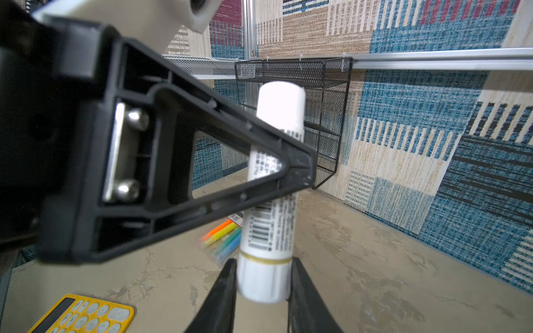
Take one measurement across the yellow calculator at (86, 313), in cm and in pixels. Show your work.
True span ≈ 14.3 cm
Edge pixels: (45, 313), (133, 313)
Span in the image = 133 - 45 = 88 px
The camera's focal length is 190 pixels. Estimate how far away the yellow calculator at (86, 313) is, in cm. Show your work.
Distance = focal length × true span / span in the image = 190 × 14.3 / 88 = 30.9 cm
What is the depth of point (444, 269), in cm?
39.4
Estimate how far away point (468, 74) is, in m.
0.36
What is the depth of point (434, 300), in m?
0.34
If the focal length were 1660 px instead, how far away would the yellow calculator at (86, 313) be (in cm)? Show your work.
Distance = focal length × true span / span in the image = 1660 × 14.3 / 88 = 269.8 cm
